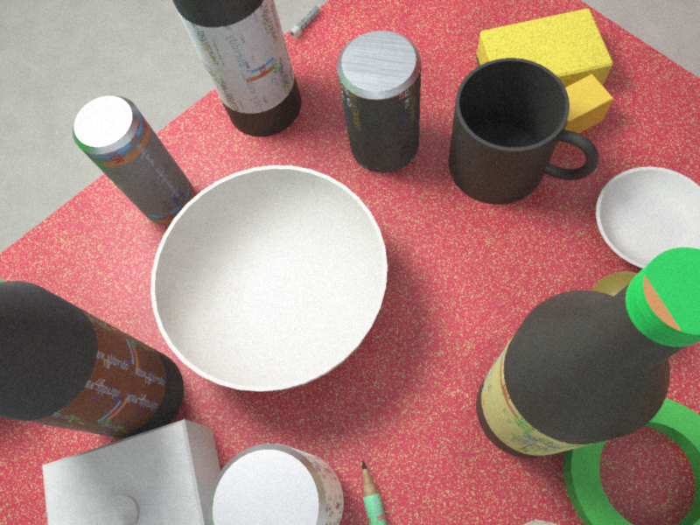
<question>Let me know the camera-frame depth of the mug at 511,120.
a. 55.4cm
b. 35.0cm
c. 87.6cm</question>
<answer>a</answer>
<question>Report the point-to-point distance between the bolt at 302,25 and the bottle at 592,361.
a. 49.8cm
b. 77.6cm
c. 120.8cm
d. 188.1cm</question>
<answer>a</answer>
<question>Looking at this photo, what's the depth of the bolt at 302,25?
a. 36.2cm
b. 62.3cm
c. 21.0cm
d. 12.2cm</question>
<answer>b</answer>
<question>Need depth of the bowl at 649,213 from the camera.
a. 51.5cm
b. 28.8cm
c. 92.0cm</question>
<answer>a</answer>
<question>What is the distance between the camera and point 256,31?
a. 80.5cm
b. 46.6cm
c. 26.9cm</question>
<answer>b</answer>
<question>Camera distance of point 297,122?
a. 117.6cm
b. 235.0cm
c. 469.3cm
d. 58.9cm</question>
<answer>d</answer>
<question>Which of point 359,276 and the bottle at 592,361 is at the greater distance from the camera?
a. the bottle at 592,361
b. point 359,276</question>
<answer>b</answer>
